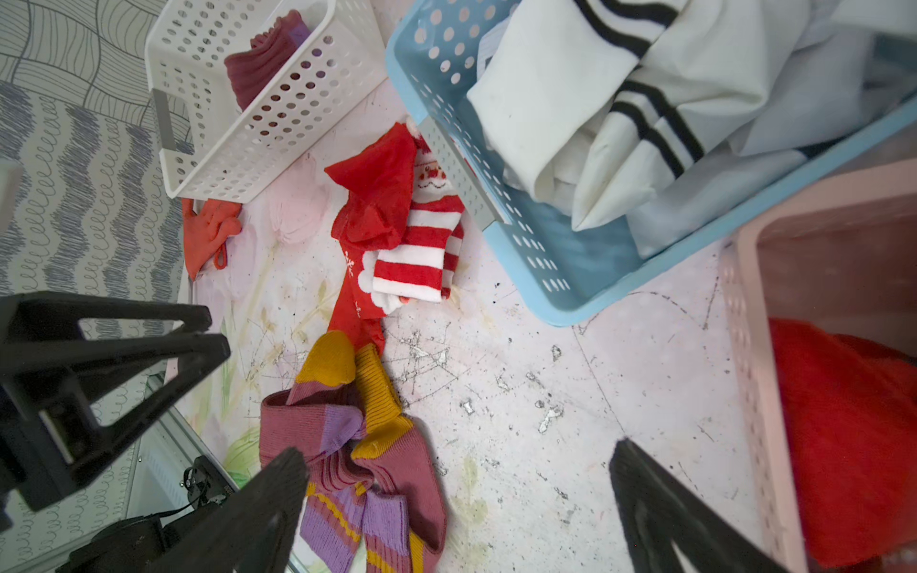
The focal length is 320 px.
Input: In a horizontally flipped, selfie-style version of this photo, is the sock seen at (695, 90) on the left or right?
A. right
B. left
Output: B.
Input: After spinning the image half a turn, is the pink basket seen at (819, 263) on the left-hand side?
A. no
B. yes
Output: B.
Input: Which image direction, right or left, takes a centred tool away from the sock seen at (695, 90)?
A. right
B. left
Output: B.
